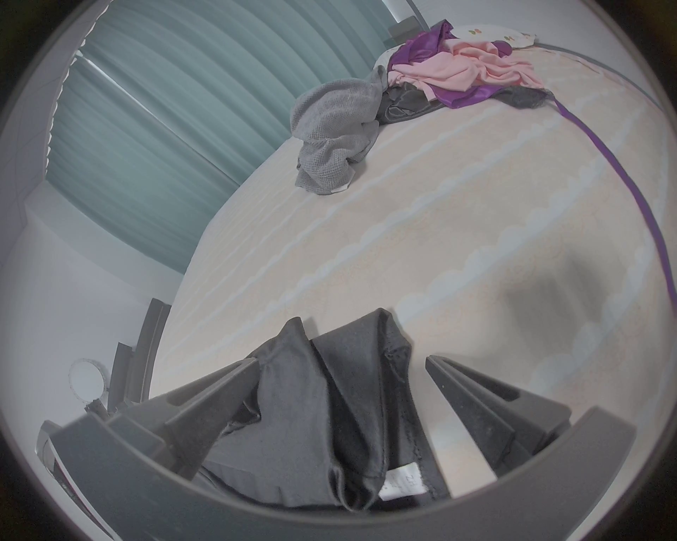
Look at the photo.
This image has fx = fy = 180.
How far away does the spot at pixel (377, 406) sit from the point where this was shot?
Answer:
The distance from the camera to the spot at pixel (377, 406) is 3.7 inches.
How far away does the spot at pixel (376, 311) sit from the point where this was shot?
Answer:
The distance from the camera to the spot at pixel (376, 311) is 4.8 inches.
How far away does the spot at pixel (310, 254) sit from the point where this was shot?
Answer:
The distance from the camera to the spot at pixel (310, 254) is 8.2 inches.
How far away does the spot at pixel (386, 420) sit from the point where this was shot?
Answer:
The distance from the camera to the spot at pixel (386, 420) is 3.4 inches.
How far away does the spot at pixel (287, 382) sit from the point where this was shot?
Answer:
The distance from the camera to the spot at pixel (287, 382) is 5.4 inches.
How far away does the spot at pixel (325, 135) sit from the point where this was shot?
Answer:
The distance from the camera to the spot at pixel (325, 135) is 8.3 inches.
